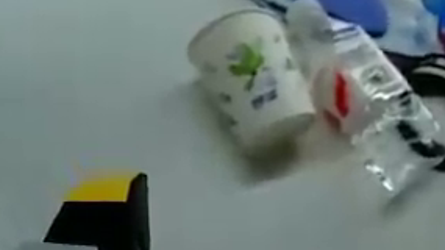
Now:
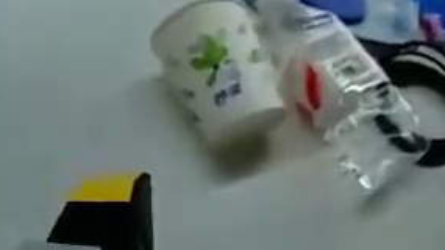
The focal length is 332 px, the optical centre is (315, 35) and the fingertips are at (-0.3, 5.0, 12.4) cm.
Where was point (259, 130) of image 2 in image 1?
[290, 134]
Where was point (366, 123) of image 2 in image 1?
[389, 130]
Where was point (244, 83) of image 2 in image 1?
[279, 89]
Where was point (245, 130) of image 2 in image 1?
[278, 134]
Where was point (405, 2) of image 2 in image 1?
[424, 16]
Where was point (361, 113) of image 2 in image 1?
[386, 119]
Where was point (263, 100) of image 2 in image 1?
[296, 106]
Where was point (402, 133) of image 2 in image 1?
[422, 140]
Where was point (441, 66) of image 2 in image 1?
out of view
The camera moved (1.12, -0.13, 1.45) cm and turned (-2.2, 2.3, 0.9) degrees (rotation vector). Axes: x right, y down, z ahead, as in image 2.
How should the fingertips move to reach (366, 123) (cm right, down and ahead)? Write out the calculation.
Same point in image 1: (389, 130)
Lens distortion: too large to triangulate
Depth ≈ 24.0 cm
Right of the camera ≈ 3.8 cm
Down from the camera ≈ 6.6 cm
Offset = (right, down, depth) − fingertips = (3.8, 6.6, 24.0) − (-0.3, 5.0, 12.4) = (4.1, 1.6, 11.6) cm
Between the fingers? no
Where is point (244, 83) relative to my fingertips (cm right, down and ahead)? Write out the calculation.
Same point in image 1: (279, 89)
Lens distortion: too large to triangulate
Depth ≈ 18.2 cm
Right of the camera = (x − centre x) × depth / focal length = (244 − 315) × 18.2 / 332 = -3.9 cm
Down from the camera = (y − centre y) × depth / focal length = (83 − 35) × 18.2 / 332 = 2.6 cm
Offset = (right, down, depth) − fingertips = (-3.9, 2.6, 18.2) − (-0.3, 5.0, 12.4) = (-3.6, -2.4, 5.8) cm
Between the fingers? no
